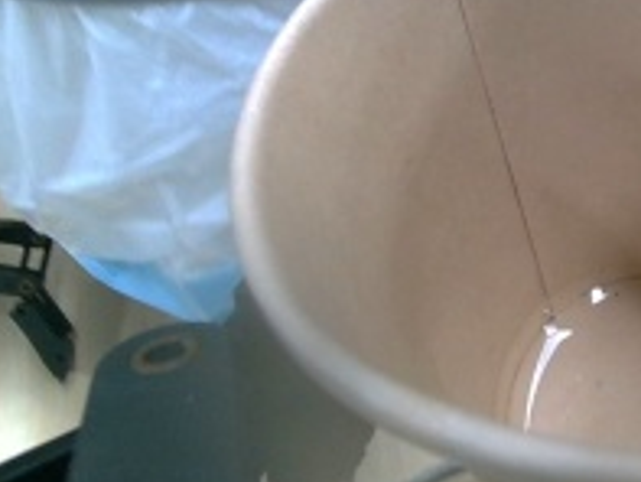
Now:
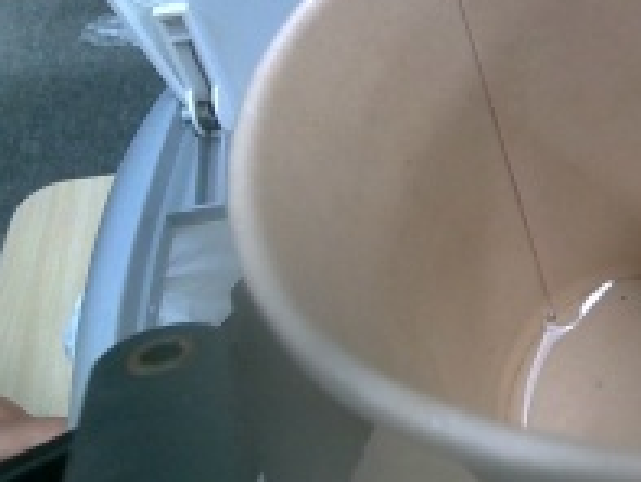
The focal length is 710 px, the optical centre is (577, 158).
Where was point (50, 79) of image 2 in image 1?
out of view
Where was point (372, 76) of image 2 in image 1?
moved
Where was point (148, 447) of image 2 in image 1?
on the gripper
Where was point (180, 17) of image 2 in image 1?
out of view
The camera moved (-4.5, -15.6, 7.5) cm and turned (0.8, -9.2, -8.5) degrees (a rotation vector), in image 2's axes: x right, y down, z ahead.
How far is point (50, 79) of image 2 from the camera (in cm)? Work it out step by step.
Match in image 1: out of view, so can't triangulate
Depth by eye ≈ 135.0 cm
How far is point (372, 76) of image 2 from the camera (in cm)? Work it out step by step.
Match in image 1: it moved, so can't triangulate
Depth by eye ≈ 9.1 cm
